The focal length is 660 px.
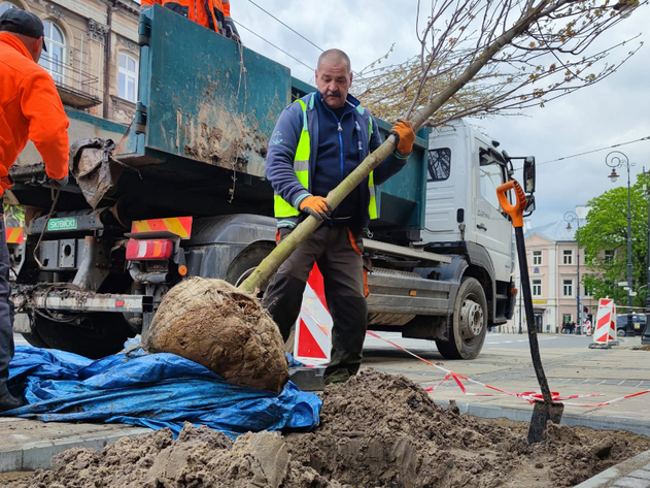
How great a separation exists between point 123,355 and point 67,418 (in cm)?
95

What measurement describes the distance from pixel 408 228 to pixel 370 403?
17.5 ft

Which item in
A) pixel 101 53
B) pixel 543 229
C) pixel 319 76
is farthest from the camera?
pixel 543 229

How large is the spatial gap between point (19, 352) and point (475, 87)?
15.4 ft

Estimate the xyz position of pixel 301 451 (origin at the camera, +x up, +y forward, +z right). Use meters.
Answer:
(-0.85, 2.72, -0.10)

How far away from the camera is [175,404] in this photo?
2.90 meters

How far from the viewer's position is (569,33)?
13.6 ft

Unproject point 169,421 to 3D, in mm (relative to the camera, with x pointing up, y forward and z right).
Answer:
(-770, 2869, -676)

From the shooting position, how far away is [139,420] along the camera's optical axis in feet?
9.26

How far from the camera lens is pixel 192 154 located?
4768 millimetres

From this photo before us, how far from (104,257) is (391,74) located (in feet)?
13.9

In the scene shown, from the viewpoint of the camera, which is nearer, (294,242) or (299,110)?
(294,242)

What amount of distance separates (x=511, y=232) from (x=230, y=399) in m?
8.75

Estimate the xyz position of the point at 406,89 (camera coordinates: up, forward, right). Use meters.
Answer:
(1.49, 6.38, 0.79)

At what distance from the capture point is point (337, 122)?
418 centimetres

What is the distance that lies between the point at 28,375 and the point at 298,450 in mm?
1638

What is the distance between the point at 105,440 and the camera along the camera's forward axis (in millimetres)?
2559

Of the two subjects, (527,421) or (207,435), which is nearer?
(207,435)

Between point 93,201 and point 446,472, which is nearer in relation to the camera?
point 446,472

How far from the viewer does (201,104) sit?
15.8 feet

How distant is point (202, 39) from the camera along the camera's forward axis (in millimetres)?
4795

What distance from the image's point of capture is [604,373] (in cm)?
700

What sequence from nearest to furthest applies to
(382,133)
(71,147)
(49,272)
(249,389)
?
(249,389) → (71,147) → (49,272) → (382,133)
